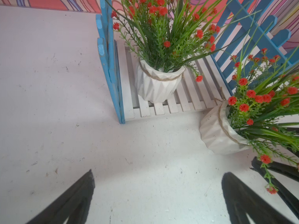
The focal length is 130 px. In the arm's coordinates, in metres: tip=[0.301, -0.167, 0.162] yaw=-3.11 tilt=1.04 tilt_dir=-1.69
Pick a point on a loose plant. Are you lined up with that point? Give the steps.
Loose plant: pixel (217, 130)
Spot straight below the gripper: (135, 186)
Gap right in the image ≈ 0.137 m
Gap up in the image ≈ 0.082 m
Image right, in the arm's axes = (cos(yaw), sin(yaw)) = (cos(-3.11), sin(-3.11)) = (-1.000, -0.032)
Image up, in the arm's axes = (-sin(yaw), cos(yaw)) = (0.032, -1.000)
Move = gap right * image right + gap up * image up = 0.137 * (-1.000, -0.032) + 0.082 * (0.032, -1.000) = (-0.134, -0.086) m
Goal = tip + move = (0.301, -0.167) + (-0.134, -0.086) = (0.167, -0.253) m
Distance to move = sqrt((-0.134)^2 + (-0.086)^2) = 0.159 m
Lined up (within 0.02 m)? 0.159 >= 0.02, so no
